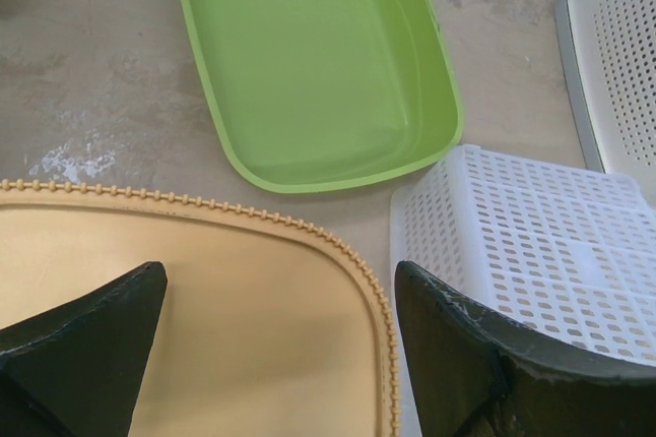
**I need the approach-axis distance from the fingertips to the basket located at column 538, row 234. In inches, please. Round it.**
5 inches

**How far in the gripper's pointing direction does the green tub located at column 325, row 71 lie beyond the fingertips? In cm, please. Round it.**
39 centimeters

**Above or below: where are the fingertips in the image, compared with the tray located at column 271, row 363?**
above

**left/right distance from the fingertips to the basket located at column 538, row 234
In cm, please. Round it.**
right by 20 centimeters

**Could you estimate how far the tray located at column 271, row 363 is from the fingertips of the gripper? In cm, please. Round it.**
4 centimeters

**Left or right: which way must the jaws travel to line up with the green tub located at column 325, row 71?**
right

